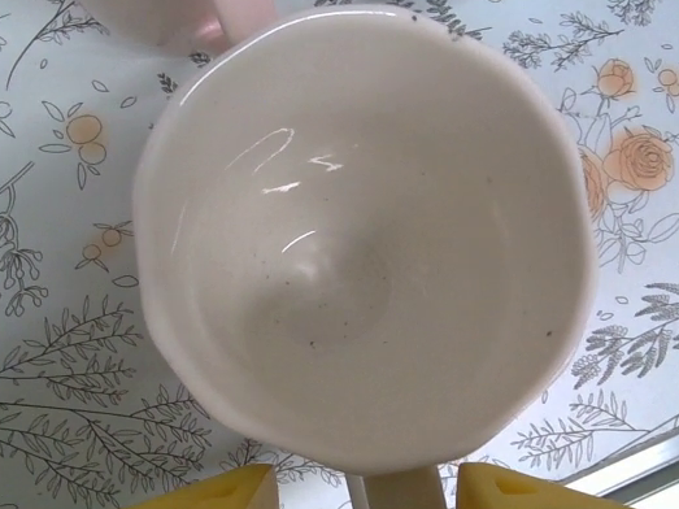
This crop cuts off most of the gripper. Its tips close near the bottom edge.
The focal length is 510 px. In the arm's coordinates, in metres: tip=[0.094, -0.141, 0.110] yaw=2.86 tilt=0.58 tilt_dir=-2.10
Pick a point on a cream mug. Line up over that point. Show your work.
Cream mug: at (356, 118)
Spot straight below the gripper: (368, 485)
Gap right in the image ~ 0.000 m
Gap up in the image ~ 0.075 m
Image right, in the arm's axes = (cos(yaw), sin(yaw)) = (cos(2.86), sin(2.86)) = (-0.961, 0.278)
Image up, in the arm's axes = (-sin(yaw), cos(yaw)) = (-0.278, -0.961)
Move = gap right * image right + gap up * image up = 0.000 * (-0.961, 0.278) + 0.075 * (-0.278, -0.961) = (-0.021, -0.072) m
Goal = tip + move = (0.094, -0.141) + (-0.021, -0.072) = (0.073, -0.213) m
Length of the move = sqrt((-0.021)**2 + (-0.072)**2) = 0.075 m
Lined up to begin with (within 0.02 m)? 0.075 >= 0.02, so no
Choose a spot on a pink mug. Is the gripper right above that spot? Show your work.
Pink mug: at (174, 20)
Spot straight below the gripper: (368, 485)
Gap right in the image ~ -0.058 m
Gap up in the image ~ 0.157 m
Image right, in the arm's axes = (cos(yaw), sin(yaw)) = (cos(2.86), sin(2.86)) = (-0.961, 0.278)
Image up, in the arm's axes = (-sin(yaw), cos(yaw)) = (-0.278, -0.961)
Move = gap right * image right + gap up * image up = -0.058 * (-0.961, 0.278) + 0.157 * (-0.278, -0.961) = (0.012, -0.167) m
Goal = tip + move = (0.094, -0.141) + (0.012, -0.167) = (0.106, -0.308) m
Length of the move = sqrt(0.012**2 + (-0.167)**2) = 0.167 m
Lined up (within 0.02 m)? 0.167 >= 0.02, so no
